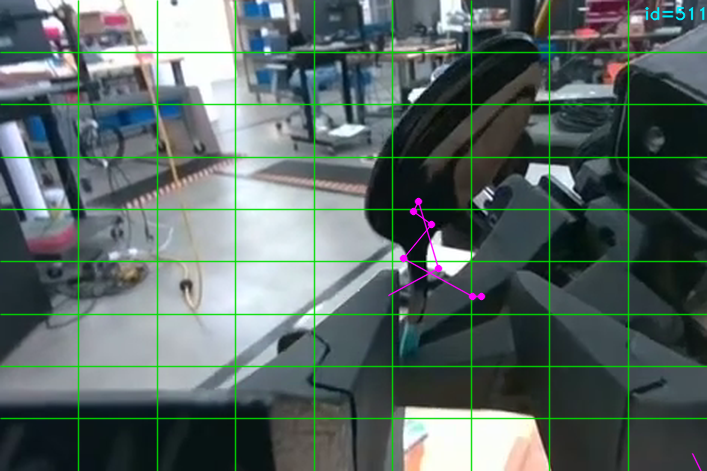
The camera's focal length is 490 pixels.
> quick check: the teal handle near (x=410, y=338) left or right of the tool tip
left
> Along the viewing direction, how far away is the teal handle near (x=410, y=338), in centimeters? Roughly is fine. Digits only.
13
